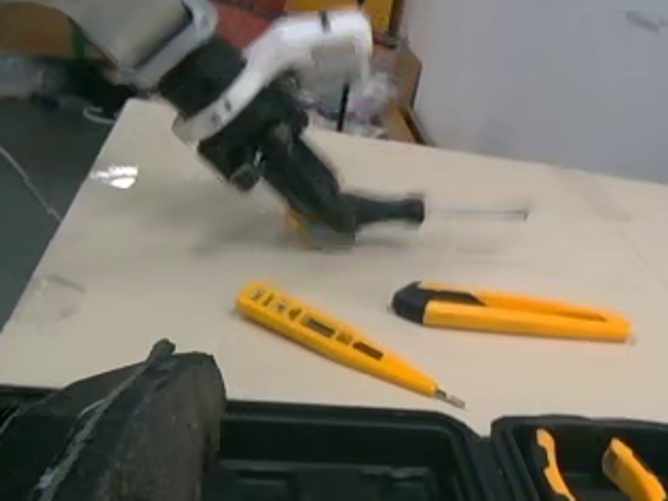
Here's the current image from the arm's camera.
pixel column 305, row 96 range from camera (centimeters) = 49.7
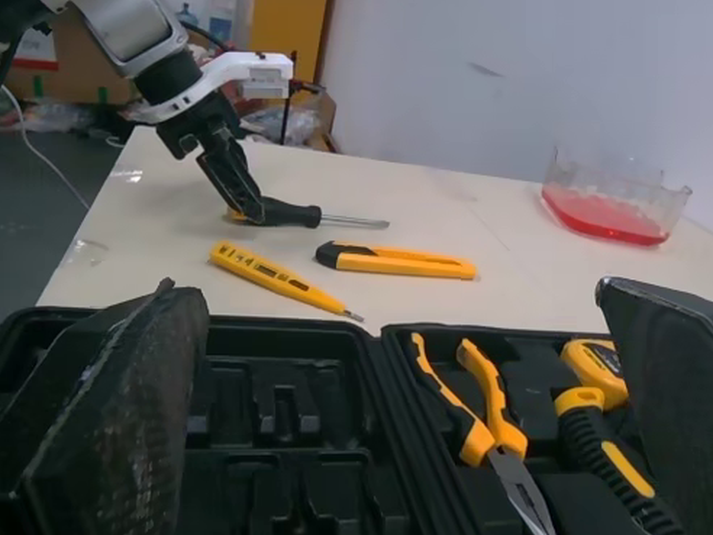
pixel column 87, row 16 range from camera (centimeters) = 37.2
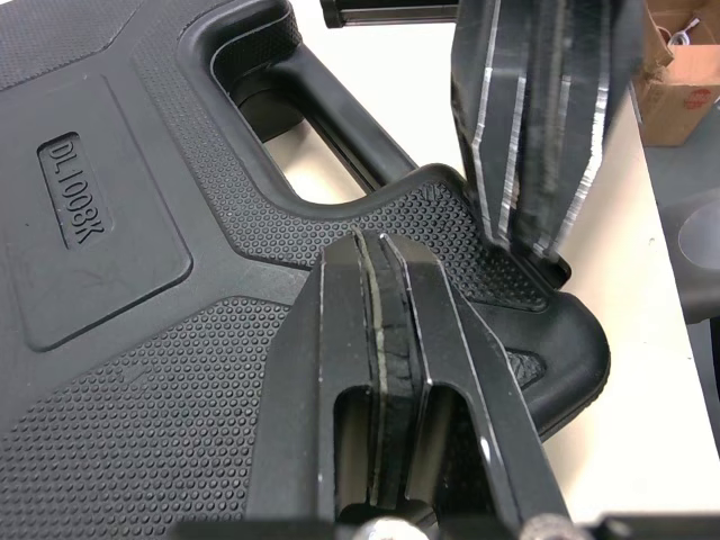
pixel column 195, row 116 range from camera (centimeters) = 13.3
